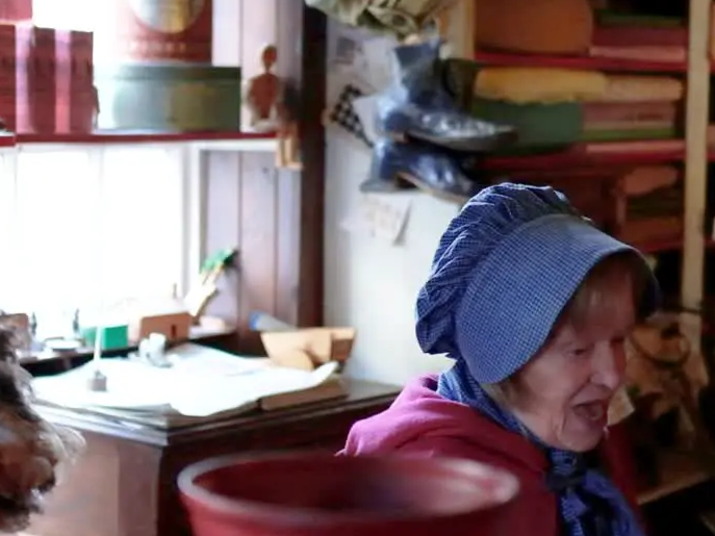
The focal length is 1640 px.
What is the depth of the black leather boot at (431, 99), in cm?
329.1
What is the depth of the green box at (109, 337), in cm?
320.9
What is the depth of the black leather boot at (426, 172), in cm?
333.8
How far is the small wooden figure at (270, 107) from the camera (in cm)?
337.7
